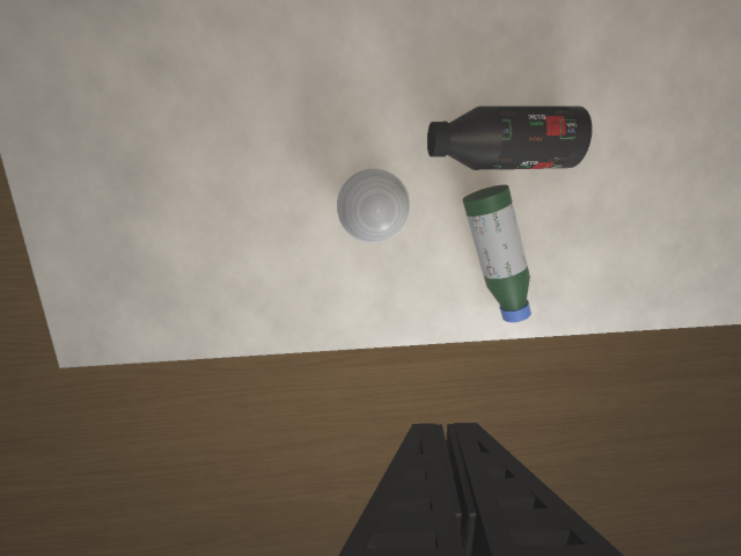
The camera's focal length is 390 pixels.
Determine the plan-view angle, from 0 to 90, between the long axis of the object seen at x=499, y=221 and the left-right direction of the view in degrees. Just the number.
70
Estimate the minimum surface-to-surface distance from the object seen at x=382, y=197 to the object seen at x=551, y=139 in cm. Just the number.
3.5
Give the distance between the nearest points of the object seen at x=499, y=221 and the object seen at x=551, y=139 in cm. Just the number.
1.5
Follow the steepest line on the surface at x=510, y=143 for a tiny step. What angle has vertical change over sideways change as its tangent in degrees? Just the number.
10
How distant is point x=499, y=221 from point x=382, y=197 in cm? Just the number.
11.7
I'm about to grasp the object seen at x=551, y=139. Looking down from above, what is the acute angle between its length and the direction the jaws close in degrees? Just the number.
1
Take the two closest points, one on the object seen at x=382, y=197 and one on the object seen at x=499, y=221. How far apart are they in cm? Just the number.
5.6
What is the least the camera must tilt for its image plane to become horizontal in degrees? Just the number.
18
